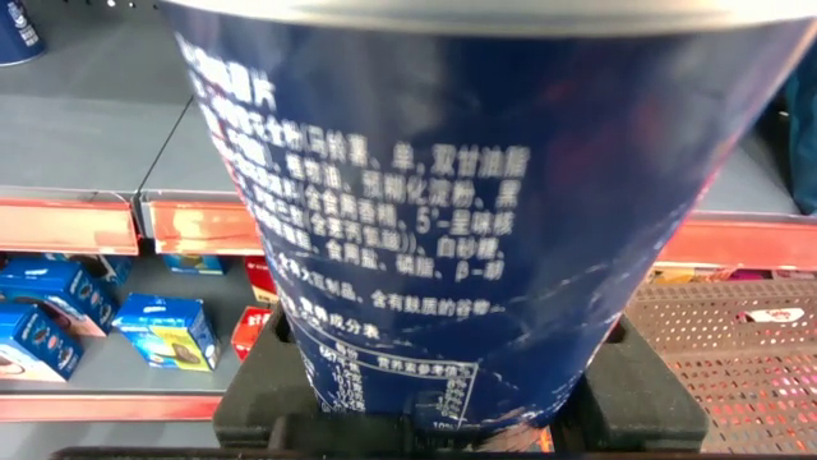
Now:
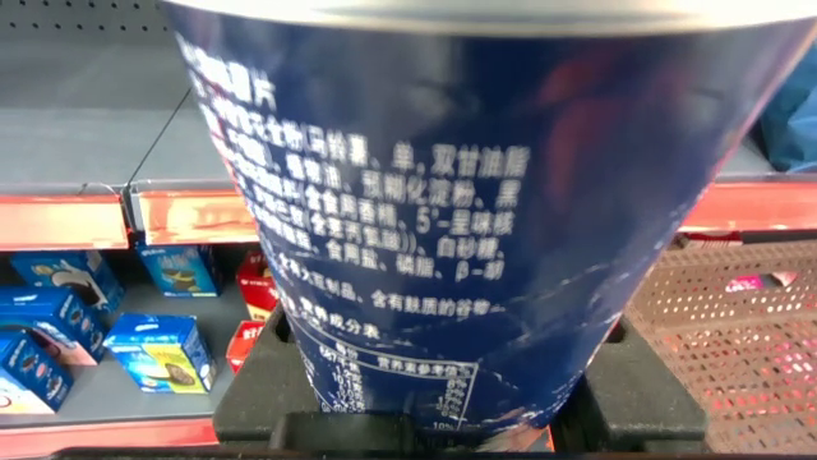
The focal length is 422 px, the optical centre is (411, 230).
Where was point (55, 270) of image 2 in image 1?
hidden
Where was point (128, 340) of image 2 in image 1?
[136, 321]
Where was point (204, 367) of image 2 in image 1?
[209, 347]
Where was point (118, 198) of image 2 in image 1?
[128, 206]
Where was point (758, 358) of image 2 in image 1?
[757, 388]
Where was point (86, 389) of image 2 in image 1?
[96, 359]
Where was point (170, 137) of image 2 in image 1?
[181, 138]
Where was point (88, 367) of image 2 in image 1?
[98, 338]
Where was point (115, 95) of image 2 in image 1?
[125, 84]
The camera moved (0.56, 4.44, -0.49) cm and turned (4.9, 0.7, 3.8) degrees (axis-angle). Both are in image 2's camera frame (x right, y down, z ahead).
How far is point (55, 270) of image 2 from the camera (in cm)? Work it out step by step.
Same point in image 1: hidden, so can't triangulate
Estimated depth ~ 56.9 cm
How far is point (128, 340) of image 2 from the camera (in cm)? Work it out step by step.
Same point in image 1: (136, 321)
Lens distortion: small
Without the rotation = (136, 321) rotated by (-4.9, -0.7, -3.8) degrees = (130, 379)
Shift in y = 379 - 340 = 39 px
Pixels from centre = 379 - 230 = 149 px
Depth = (focal length * move down - pixels from centre * move ahead) / shift = (422 * 4.44 - 149 * (-0.49)) / 39 = (1873.68 - (-73.01)) / 39 = 1946.69 / 39 = 49.9 cm
